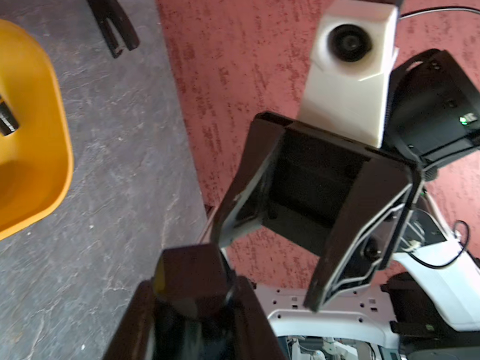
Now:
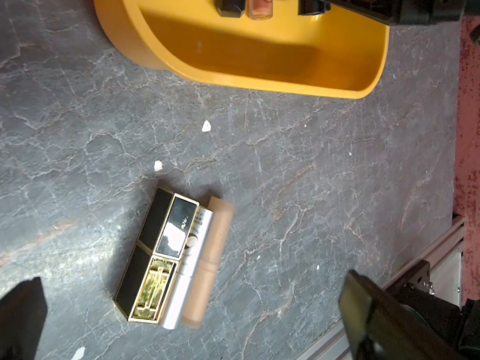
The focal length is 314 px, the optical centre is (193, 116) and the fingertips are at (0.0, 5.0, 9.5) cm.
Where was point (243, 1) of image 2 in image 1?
out of view
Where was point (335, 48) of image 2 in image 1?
[35, 155]
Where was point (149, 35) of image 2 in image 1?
out of view
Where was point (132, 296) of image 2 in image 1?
out of view
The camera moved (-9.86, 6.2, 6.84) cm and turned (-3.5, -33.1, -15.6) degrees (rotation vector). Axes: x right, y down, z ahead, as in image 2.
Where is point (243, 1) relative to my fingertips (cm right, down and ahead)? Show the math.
Match in image 1: out of view, so can't triangulate
Depth by eye ≈ 22.6 cm
Right of the camera ≈ 3.6 cm
Down from the camera ≈ -7.8 cm
From the fingertips = (right, down, depth) - fingertips = (3.6, -7.8, 22.6) - (0.0, 5.0, 9.5) = (3.6, -12.8, 13.1) cm
If I closed now, would that point be between the fingertips? no
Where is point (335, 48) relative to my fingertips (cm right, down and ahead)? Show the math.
Match in image 1: (35, 155)
Lens distortion: small
Without the rotation = (35, 155) rotated by (3.5, 33.1, 15.6) degrees = (225, 117)
Shift in x = 225 - 335 = -110 px
Pixels from centre = 225 - 193 = 32 px
Depth = (focal length × move right - pixels from centre × move ahead) / shift = (314 × (-9.86) - 32 × 6.84) / (-110) = (-3096.04 - 218.88) / (-110) = -3314.92 / (-110) = 30.1 cm
Right of the camera ≈ 13.7 cm
Down from the camera ≈ -6.1 cm
From the fingertips = (right, down, depth) - fingertips = (13.7, -6.1, 30.1) - (0.0, 5.0, 9.5) = (13.7, -11.1, 20.6) cm
If I closed now, would that point be between the fingertips? no
